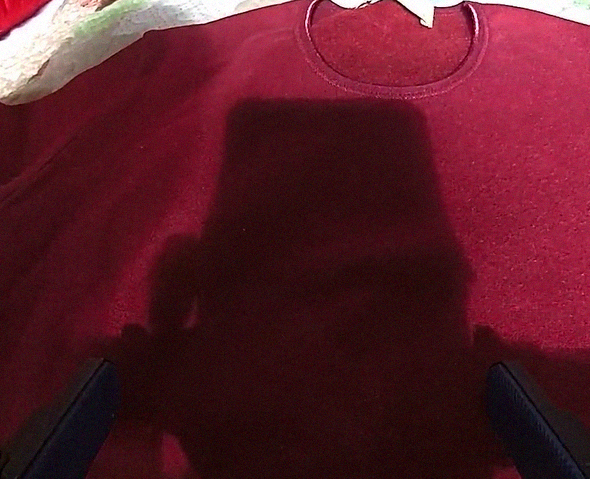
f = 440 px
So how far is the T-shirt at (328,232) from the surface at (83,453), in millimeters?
102 millimetres
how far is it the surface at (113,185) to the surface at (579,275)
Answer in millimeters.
184 millimetres
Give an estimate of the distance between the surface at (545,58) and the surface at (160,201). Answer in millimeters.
202 millimetres
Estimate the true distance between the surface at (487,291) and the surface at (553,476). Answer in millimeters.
67 millimetres
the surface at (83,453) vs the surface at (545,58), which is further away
The surface at (545,58)
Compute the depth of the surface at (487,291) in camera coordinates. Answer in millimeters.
125 millimetres
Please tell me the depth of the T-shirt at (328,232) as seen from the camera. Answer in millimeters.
148 millimetres
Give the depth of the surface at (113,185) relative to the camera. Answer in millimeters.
177 millimetres
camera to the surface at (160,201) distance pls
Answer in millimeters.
167 millimetres
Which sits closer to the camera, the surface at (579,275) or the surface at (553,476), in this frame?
The surface at (553,476)
